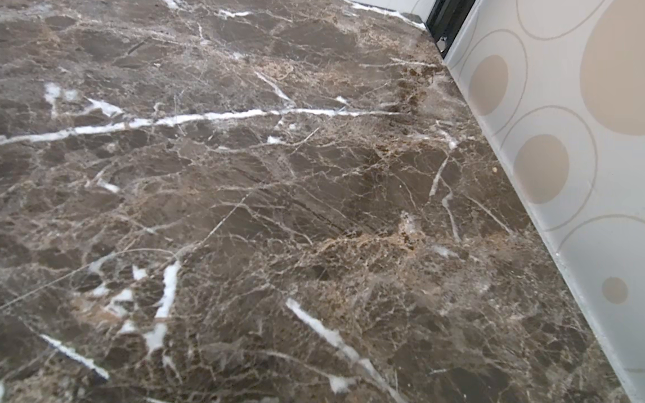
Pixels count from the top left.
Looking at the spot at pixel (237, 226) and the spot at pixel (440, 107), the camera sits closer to the spot at pixel (237, 226).
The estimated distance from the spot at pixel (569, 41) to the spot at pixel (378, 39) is 16.0 centimetres.
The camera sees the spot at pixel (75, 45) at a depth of 24.4 centimetres.
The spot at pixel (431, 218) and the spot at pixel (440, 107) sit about 11.7 centimetres from each other.
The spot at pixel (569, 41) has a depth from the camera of 31.8 centimetres.
